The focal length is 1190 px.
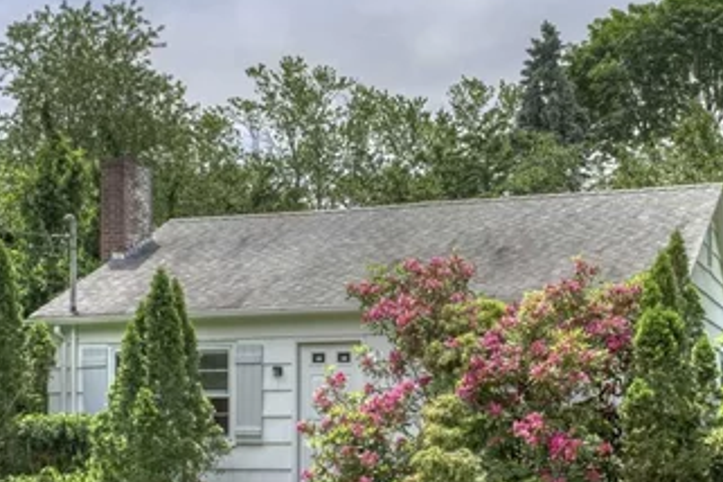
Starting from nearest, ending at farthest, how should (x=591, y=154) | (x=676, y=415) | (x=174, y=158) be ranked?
(x=676, y=415) < (x=174, y=158) < (x=591, y=154)

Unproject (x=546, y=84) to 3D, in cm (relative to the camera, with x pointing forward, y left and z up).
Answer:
(3800, -588, 497)

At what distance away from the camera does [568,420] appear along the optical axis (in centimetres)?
1046

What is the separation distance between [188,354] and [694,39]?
98.0 ft

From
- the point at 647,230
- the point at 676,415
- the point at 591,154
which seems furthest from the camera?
the point at 591,154

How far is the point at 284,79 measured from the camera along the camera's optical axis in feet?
107

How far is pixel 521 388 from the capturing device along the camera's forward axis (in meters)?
10.5

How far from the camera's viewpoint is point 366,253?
15061mm

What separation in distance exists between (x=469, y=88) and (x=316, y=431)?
21945 mm

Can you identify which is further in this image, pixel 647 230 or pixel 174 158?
pixel 174 158

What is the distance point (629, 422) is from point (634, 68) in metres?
30.5

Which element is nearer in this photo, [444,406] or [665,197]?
[444,406]

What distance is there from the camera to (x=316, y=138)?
3249 centimetres

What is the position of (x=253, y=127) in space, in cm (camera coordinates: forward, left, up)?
(3279, 294, 310)

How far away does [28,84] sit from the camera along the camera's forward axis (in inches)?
1205

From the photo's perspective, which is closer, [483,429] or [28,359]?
[483,429]

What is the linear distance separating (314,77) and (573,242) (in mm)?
19294

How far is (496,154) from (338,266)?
56.7 feet

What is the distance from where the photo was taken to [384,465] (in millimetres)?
10659

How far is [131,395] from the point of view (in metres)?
11.8

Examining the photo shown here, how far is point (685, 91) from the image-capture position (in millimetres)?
38694

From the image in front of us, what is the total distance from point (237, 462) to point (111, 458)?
2610mm

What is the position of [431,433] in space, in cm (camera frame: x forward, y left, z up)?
(1024, -60, -166)
